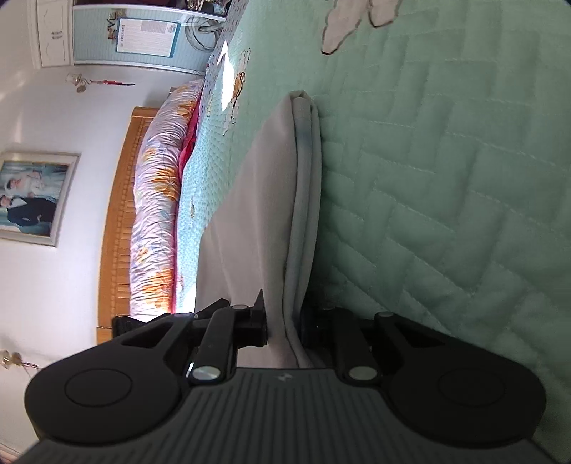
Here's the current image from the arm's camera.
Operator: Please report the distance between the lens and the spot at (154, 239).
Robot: I'd say 1127 millimetres.
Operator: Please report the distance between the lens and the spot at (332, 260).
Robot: I'd say 128 millimetres.
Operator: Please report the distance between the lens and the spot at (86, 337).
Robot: I'd say 1256 millimetres.
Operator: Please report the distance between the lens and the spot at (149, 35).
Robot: I'd say 1654 millimetres.
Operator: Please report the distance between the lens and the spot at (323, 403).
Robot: I'd say 50 millimetres.
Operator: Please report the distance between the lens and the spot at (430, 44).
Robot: I'd say 72 millimetres.
